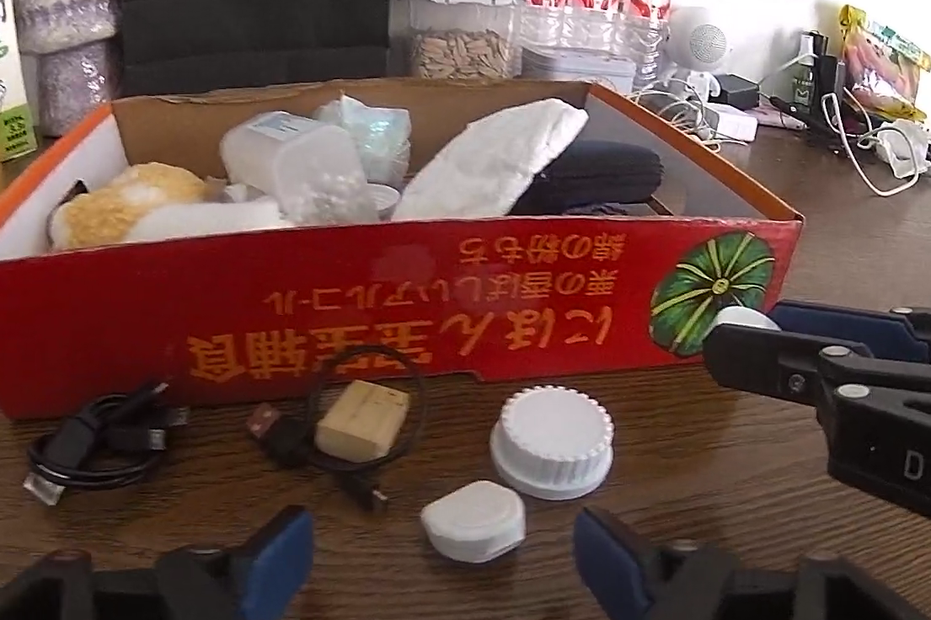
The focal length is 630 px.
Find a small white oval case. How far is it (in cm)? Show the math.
Position in the image: (473, 521)
Opposite edges: (432, 546), (522, 501)
Size in the image = sqrt((522 - 432)^2 + (546 - 501)^2) = 101 px
Physical size ≈ 2.9 cm
Depth = focal length * physical size / size in the image = 630 * 2.9 / 101 = 18.1 cm
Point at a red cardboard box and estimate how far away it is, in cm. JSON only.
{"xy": [364, 323], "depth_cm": 21.1}
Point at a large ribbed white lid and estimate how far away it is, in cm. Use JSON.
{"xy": [548, 446], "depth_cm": 19.4}
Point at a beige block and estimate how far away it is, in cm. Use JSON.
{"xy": [361, 429], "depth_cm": 19.8}
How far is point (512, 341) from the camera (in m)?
0.23
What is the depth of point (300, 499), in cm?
19.2
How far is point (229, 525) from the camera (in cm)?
18.2
